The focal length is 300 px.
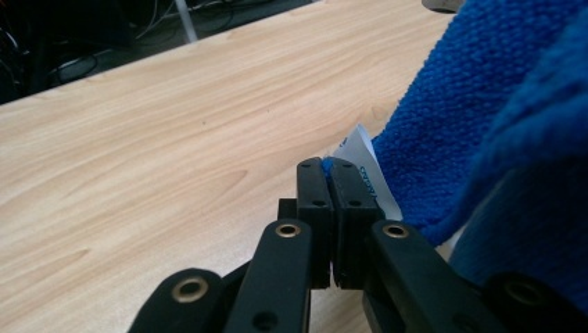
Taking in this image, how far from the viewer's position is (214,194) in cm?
18.5

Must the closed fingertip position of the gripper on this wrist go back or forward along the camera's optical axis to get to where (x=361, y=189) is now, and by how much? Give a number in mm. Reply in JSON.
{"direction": "back", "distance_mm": 25}

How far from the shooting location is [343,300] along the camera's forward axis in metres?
0.144

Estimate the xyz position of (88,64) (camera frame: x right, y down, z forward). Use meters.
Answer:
(-1.001, -0.497, 1.448)

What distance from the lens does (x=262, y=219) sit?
0.172m

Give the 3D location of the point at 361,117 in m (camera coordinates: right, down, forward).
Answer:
(0.049, -0.036, 0.220)

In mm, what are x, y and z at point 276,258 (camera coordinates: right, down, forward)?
(-4, 19, 62)

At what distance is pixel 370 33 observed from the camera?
0.944 feet

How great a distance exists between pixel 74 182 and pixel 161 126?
0.067 m

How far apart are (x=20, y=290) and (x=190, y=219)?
0.090 meters

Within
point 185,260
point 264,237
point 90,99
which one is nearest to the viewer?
point 264,237

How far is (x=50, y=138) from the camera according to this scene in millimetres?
223

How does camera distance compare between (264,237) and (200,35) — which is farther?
(200,35)

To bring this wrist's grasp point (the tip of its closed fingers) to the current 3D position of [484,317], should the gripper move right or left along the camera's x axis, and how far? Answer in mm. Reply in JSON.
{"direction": "right", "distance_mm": 21}

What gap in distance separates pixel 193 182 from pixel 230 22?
5.465ft

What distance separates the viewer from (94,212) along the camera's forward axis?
0.181 m

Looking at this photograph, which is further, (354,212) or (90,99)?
(90,99)

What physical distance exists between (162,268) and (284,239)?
118 mm

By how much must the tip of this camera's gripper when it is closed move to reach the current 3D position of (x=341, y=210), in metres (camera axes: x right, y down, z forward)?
(0.003, 0.004, -0.034)

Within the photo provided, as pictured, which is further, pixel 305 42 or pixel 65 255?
pixel 305 42

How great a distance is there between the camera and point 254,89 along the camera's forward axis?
0.806 ft

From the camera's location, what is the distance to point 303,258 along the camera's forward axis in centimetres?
6.2

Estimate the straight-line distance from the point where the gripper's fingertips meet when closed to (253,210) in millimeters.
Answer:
74

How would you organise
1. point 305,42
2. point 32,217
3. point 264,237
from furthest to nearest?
point 305,42 → point 32,217 → point 264,237

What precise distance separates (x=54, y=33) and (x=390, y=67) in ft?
5.650

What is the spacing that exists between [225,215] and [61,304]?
0.090 m

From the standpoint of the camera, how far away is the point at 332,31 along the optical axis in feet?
0.964
